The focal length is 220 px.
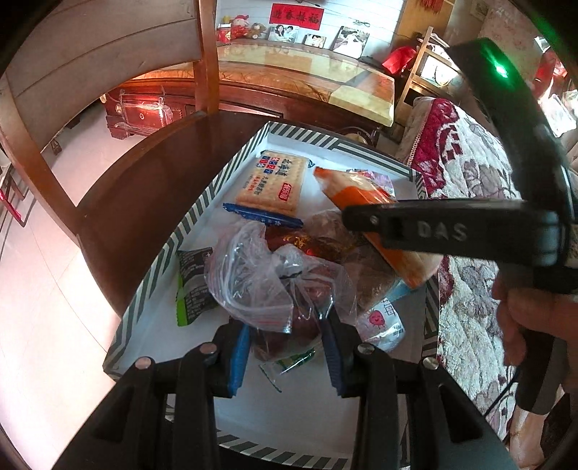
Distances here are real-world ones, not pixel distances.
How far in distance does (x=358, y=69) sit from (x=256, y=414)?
120.3 centimetres

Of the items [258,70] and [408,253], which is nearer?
[408,253]

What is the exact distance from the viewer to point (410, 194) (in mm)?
255

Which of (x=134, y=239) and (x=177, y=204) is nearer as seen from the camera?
(x=134, y=239)

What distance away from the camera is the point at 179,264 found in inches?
6.31

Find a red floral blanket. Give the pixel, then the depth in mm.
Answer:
(469, 181), 364 mm

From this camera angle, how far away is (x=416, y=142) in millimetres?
395

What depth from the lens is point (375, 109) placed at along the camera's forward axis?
42.2 centimetres

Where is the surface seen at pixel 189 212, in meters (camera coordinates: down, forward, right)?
(-0.031, 0.168, -0.078)

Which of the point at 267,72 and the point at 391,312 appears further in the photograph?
the point at 267,72

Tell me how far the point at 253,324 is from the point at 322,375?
0.090 metres

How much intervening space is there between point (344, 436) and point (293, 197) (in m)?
0.203

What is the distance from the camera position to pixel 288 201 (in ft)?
0.621

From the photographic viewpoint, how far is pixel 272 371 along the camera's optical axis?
0.460 feet

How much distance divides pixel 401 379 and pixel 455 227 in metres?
0.057

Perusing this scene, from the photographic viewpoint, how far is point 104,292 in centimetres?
15.8

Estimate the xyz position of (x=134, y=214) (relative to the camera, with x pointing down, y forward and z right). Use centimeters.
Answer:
(-4.0, 20.5, -17.0)

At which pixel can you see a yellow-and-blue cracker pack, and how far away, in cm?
[272,181], 20.8 cm

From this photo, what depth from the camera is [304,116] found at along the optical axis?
1.730 feet

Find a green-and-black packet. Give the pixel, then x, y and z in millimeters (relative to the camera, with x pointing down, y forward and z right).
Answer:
(191, 286), at (26, 146, -67)
